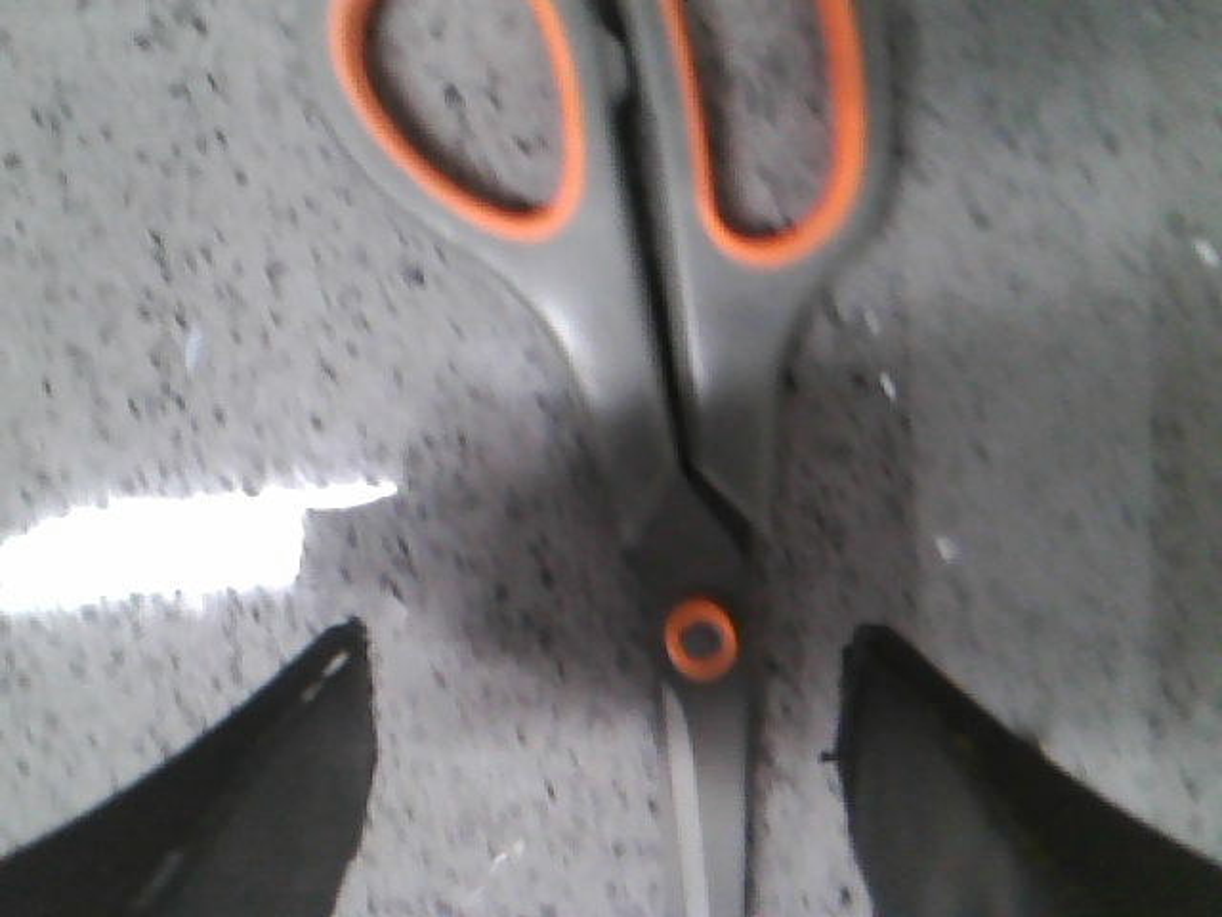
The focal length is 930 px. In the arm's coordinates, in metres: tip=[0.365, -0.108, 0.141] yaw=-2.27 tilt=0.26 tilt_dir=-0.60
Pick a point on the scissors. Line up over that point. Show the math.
Scissors: pixel (676, 363)
Where the gripper would land: (626, 615)
Error right in the picture ≈ 0.009 m
Error up in the picture ≈ 0.040 m
Picture right, in the arm's axes = (cos(yaw), sin(yaw)) = (cos(-2.27), sin(-2.27)) = (-0.644, -0.765)
Picture up, in the arm's axes = (-sin(yaw), cos(yaw)) = (0.765, -0.644)
Move = error right * picture right + error up * picture up = 0.009 * (-0.644, -0.765) + 0.040 * (0.765, -0.644) = (0.025, -0.033) m
Goal = tip + move = (0.365, -0.108) + (0.025, -0.033) = (0.390, -0.141) m
Distance to move = sqrt(0.025^2 + (-0.033)^2) = 0.041 m
Lined up already (within 0.02 m)? 0.041 >= 0.02, so no
